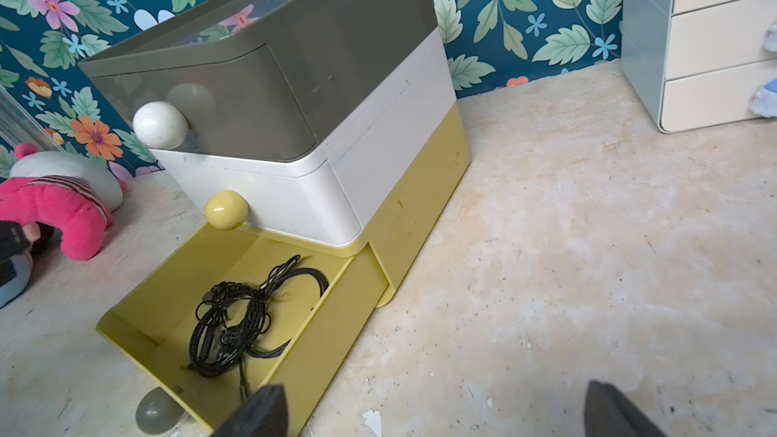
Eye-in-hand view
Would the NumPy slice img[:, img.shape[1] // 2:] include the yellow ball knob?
no

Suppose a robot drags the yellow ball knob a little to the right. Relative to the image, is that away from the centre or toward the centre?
toward the centre

